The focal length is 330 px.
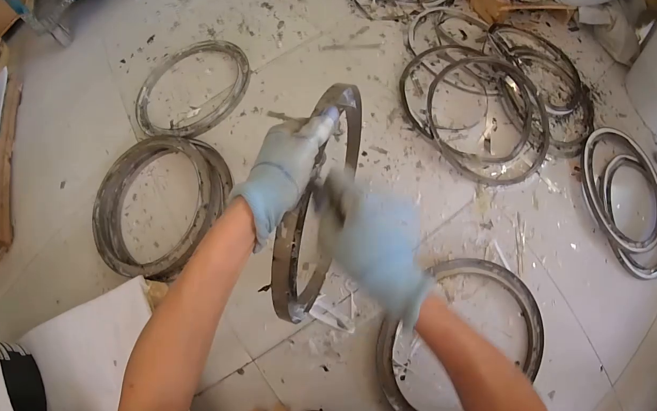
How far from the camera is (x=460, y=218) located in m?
0.64

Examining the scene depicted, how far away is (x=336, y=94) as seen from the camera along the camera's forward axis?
1.194 ft

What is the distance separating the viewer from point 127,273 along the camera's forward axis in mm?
646

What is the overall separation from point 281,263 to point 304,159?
0.11 metres

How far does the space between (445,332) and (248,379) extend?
1.549ft

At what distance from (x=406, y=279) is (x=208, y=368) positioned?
516 millimetres

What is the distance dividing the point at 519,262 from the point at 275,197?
56.4 cm

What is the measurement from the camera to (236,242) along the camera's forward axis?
0.882 ft

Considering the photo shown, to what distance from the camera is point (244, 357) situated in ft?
1.92

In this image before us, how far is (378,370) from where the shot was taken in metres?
0.55

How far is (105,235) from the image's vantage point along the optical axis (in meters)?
0.69

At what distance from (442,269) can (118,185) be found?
805 mm

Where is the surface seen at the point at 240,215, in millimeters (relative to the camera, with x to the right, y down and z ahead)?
(-73, 8, 267)

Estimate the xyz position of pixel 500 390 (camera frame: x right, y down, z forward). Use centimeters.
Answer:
(15.6, 16.1, 22.9)

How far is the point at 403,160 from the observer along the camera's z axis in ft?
2.27

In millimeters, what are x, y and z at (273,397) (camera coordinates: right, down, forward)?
(-105, 373, 553)

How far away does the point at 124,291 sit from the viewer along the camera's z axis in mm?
537
